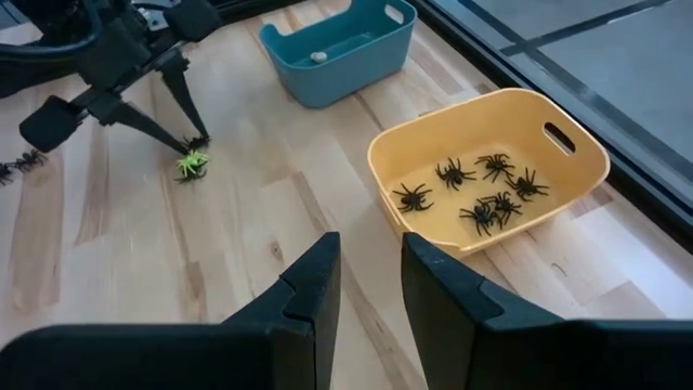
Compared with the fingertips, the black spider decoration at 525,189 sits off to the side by six inches right.
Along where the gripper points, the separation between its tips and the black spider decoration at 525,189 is seven inches.
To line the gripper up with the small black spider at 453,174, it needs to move three inches right.
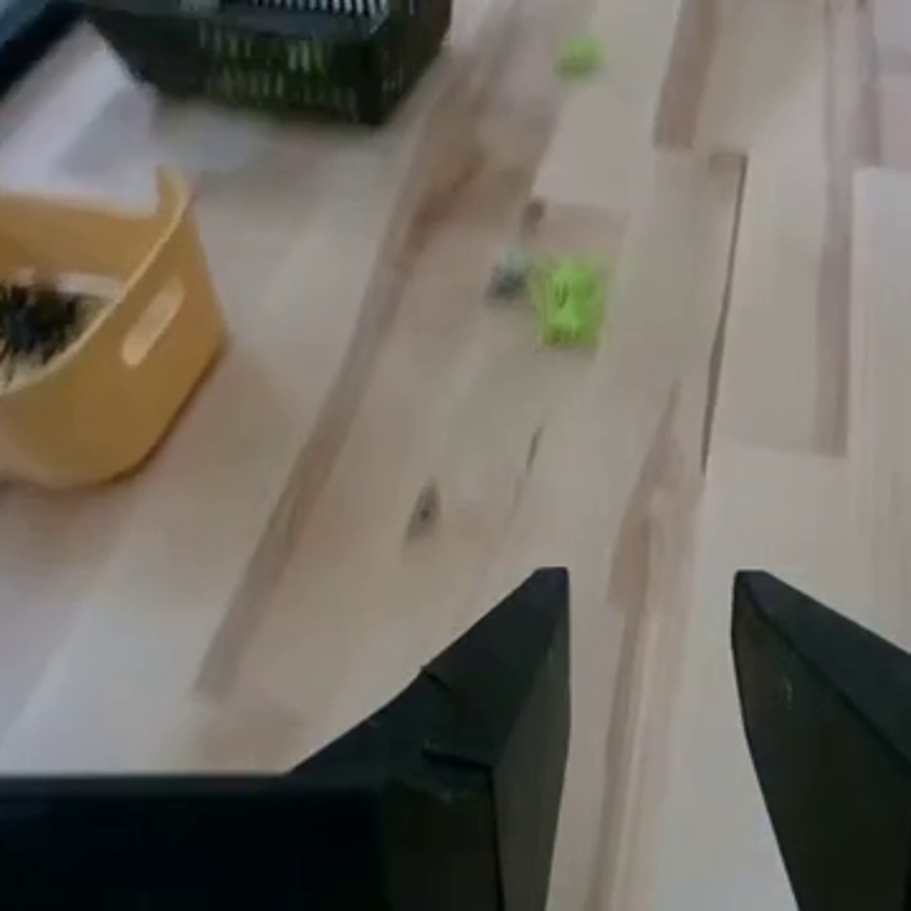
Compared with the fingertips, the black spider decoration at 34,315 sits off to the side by eight inches left.
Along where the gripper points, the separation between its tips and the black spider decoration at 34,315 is eight inches.
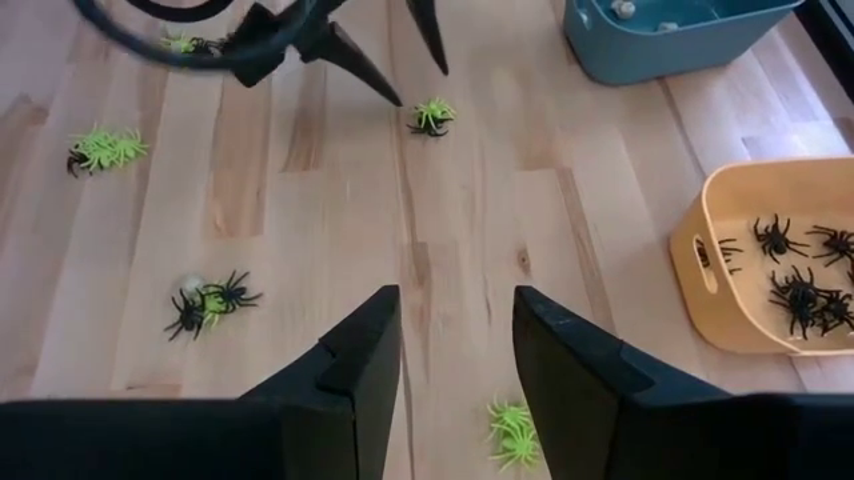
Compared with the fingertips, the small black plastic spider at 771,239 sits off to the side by eight inches right.
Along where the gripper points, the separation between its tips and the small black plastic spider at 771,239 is six inches.
